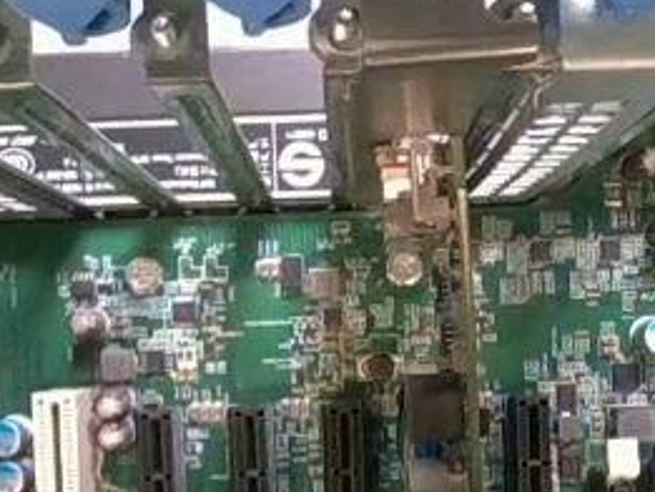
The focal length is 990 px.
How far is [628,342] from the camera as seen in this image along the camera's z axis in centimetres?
22.1

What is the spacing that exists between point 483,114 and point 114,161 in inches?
2.56

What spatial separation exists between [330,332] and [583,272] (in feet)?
0.193

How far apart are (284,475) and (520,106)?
0.117 meters

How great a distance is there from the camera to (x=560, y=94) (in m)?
0.124

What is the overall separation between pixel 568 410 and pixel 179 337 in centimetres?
8.9

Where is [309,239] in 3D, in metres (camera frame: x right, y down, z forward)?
(-0.004, -0.001, 0.226)

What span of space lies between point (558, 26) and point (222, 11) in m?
0.038

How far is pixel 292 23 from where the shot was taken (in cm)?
11.3

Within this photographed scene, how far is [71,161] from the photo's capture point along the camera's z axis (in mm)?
175

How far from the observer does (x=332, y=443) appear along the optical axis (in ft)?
0.707

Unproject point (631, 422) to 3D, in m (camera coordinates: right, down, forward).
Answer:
(0.068, 0.040, 0.217)

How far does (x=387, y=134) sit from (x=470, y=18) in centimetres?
3.4

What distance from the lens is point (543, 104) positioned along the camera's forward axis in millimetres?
128

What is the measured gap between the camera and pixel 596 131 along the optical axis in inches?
5.80

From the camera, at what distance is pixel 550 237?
0.736 ft

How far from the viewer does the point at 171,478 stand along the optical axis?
21.6cm

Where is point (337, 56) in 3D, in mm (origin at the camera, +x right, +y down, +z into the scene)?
(1, -21, 117)
